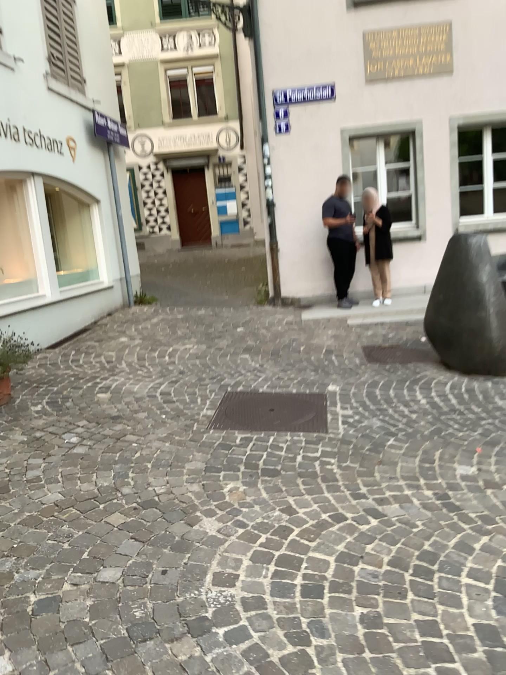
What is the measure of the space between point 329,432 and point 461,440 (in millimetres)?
826

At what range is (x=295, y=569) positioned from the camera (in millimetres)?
2330

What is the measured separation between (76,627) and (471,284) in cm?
389

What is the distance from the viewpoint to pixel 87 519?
2689mm

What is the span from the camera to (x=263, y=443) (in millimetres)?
3576

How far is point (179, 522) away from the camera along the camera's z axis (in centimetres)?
268

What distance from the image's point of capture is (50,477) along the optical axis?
10.2 feet

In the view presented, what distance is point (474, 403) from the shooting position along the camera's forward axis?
4156mm

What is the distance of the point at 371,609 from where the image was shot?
83.3 inches

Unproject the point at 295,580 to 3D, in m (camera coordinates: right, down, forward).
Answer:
(0.16, 0.98, 2.26)

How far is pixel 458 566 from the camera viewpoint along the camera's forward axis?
2375 millimetres

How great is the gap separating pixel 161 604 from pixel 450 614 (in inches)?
42.7

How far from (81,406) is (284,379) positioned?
1.65 m

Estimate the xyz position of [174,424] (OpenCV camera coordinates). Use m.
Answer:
(-0.55, 0.61, 3.89)

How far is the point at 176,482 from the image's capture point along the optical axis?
307 centimetres

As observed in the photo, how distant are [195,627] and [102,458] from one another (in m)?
1.56

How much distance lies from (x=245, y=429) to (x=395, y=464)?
3.36 ft

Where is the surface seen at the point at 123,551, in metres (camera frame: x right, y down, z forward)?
(-0.56, 0.93, 2.44)
